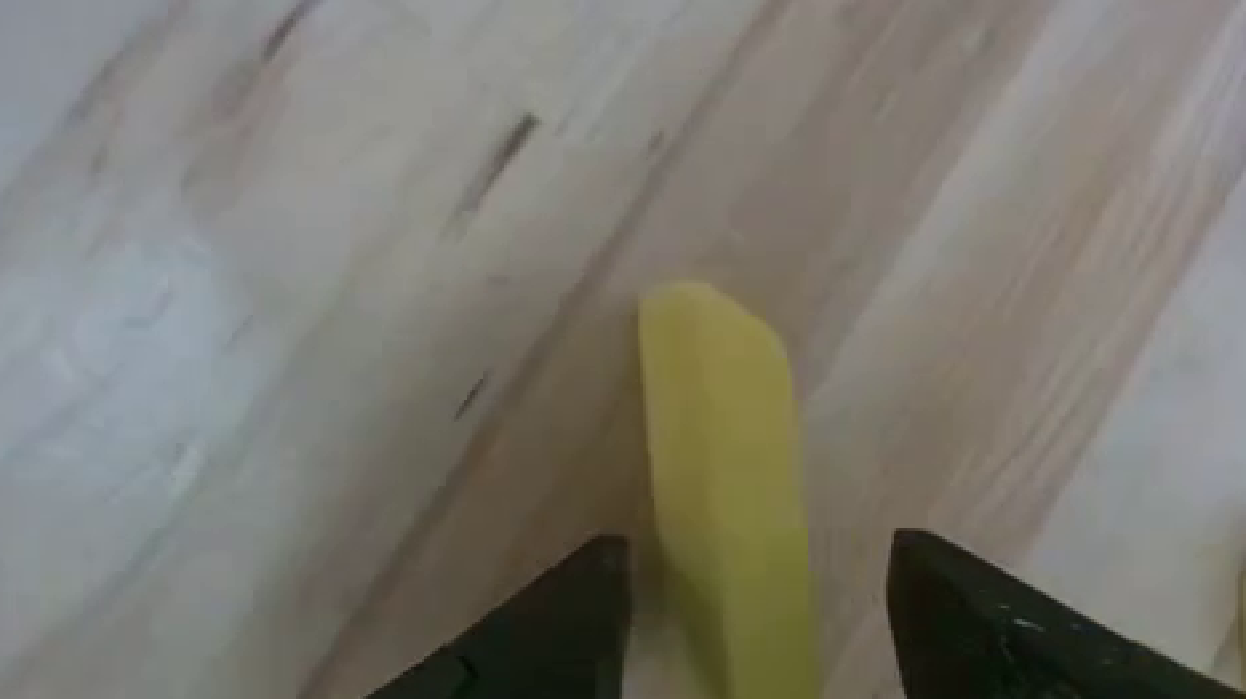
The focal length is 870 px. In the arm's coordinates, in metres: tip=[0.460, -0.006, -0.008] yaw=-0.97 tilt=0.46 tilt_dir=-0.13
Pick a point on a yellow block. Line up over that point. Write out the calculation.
Yellow block: pixel (713, 358)
Going straight down, the gripper lands at: (766, 570)
Error right in the image ≈ -0.010 m
Error up in the image ≈ 0.026 m
Image right, in the arm's axes = (cos(yaw), sin(yaw)) = (cos(-0.97), sin(-0.97)) = (0.565, -0.825)
Image up, in the arm's axes = (-sin(yaw), cos(yaw)) = (0.825, 0.565)
Move = error right × image right + error up × image up = -0.010 × (0.565, -0.825) + 0.026 × (0.825, 0.565) = (0.016, 0.023) m
Target = tip + move = (0.460, -0.006) + (0.016, 0.023) = (0.476, 0.017) m
Length of the move = √(0.016² + 0.023²) = 0.028 m
Lined up to begin with (within 0.02 m)? 0.028 ≥ 0.02, so no
